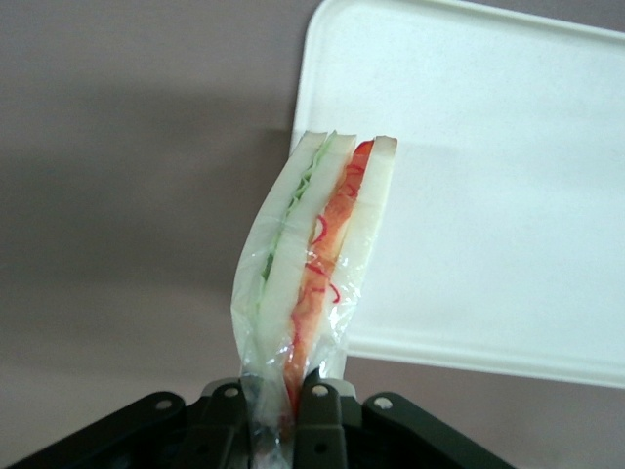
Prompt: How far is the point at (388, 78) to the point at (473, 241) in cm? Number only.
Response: 13.8

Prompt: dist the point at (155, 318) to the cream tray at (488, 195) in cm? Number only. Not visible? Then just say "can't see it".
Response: 28.4

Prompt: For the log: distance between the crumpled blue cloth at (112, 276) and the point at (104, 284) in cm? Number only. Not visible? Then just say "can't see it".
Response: can't see it

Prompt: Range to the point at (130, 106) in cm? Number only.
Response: 24.9

